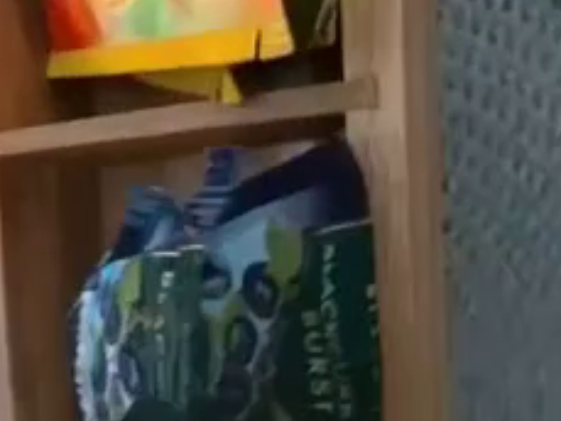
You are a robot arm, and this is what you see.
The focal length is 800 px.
Along the viewing direction, how far away is the spot at (554, 182)?
Answer:
0.160 m.
In this picture, how far from the camera is the spot at (106, 297)?
Answer:
0.124 m.
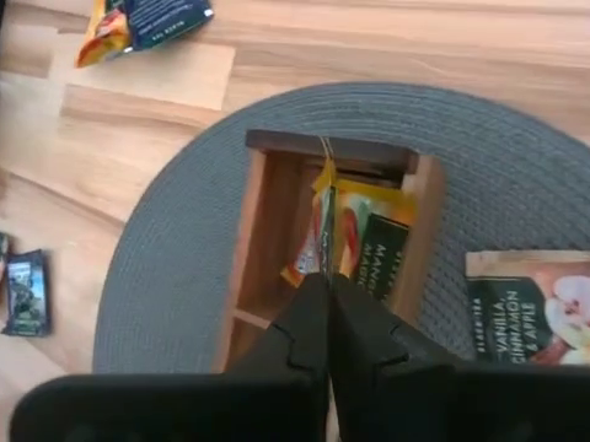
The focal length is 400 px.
Along the viewing direction, how far away is the spot at (323, 284)?
Answer:
0.097 m.
In this picture, how far from the camera is the spot at (57, 187)?
Answer:
0.337 m.
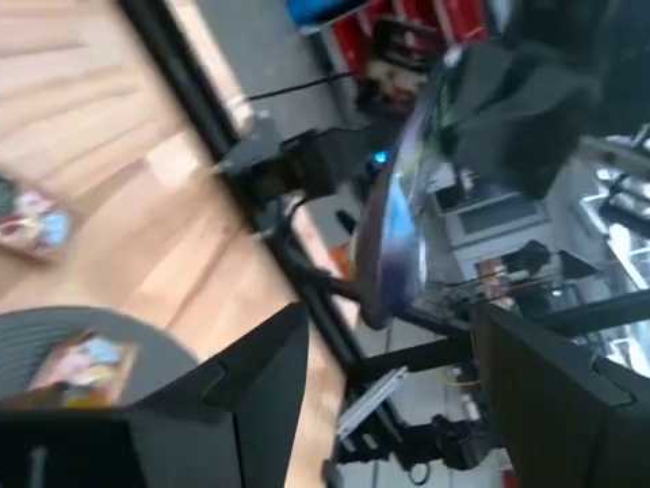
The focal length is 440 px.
Along the viewing direction, how far away is the sachet @ (389, 232)?
Answer:
0.126 m.
In this picture, how far from the camera is the spot at (156, 100)?
Answer:
0.523 m.
